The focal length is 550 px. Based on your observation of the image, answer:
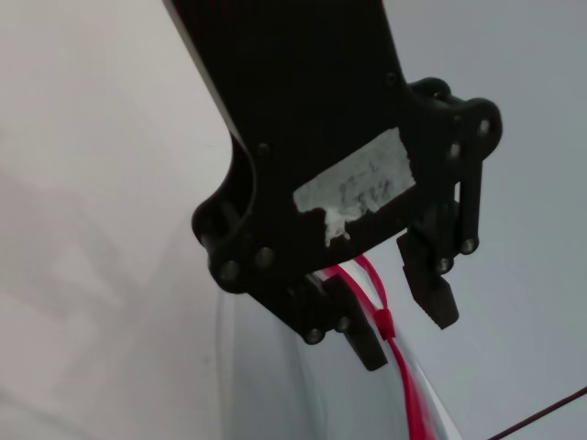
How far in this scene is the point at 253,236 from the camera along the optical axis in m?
0.09

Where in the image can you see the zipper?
(382,323)

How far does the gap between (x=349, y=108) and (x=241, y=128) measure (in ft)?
0.06

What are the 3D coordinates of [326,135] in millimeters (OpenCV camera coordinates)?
(4, -13, 83)

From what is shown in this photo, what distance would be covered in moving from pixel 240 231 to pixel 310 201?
0.01 metres

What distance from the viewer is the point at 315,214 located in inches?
3.53

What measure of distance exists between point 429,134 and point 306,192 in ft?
0.07

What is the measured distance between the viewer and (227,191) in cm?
9.4

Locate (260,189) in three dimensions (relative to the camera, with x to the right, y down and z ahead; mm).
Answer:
(-6, -5, 84)

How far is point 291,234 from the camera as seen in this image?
9.0cm

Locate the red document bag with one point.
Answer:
(274,385)

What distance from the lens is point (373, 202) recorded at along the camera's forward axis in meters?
0.09

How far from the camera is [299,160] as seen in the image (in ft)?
0.28

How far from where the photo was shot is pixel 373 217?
0.311 ft

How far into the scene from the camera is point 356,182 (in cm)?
9.0
